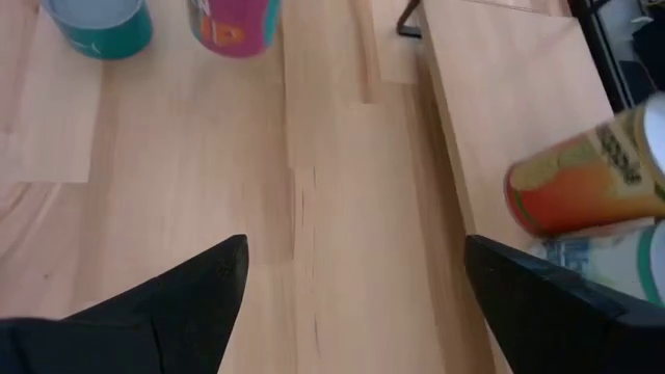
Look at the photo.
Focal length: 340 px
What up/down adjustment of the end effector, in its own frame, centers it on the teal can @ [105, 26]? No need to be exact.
Move 8 cm up.
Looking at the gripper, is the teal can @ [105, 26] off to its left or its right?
Looks like left.
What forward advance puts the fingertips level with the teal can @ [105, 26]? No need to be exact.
About 16 cm, forward only.
